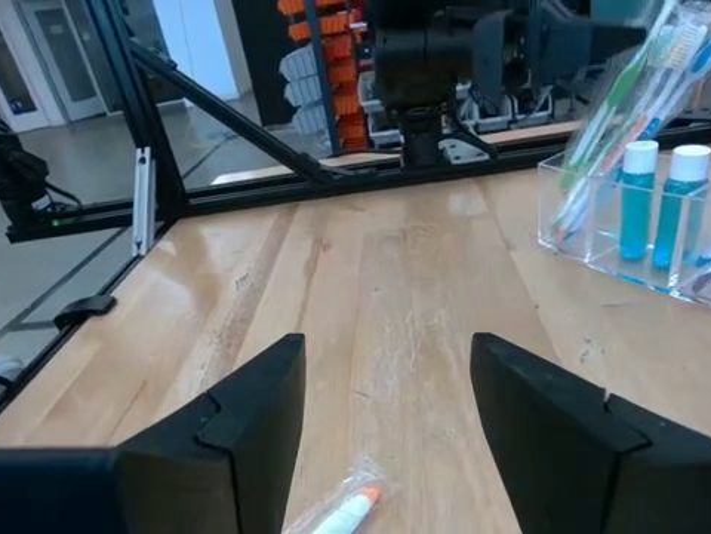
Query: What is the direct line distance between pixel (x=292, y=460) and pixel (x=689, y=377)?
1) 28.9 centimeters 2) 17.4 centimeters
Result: 1) 28.9 centimeters
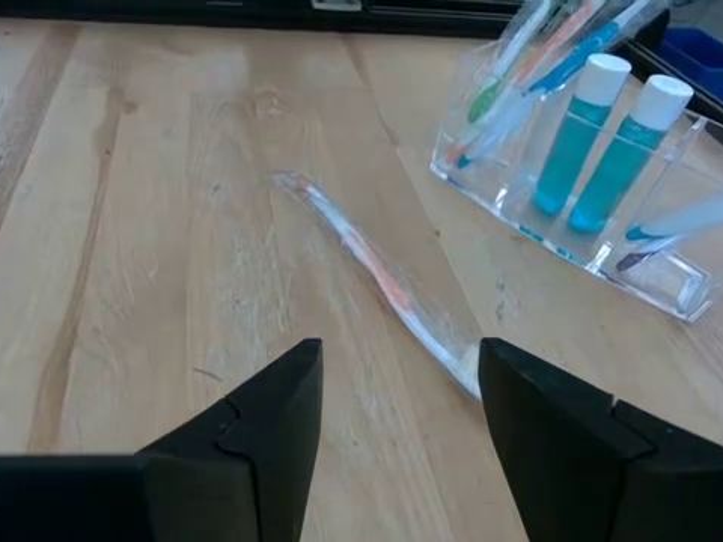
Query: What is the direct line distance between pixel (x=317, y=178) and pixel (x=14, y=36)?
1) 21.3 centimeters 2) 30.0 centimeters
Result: 2) 30.0 centimeters
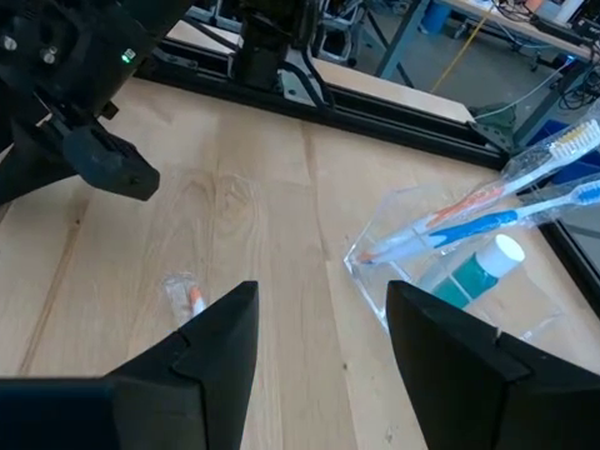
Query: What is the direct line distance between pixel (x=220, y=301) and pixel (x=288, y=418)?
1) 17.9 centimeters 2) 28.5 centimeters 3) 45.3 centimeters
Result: 1) 17.9 centimeters
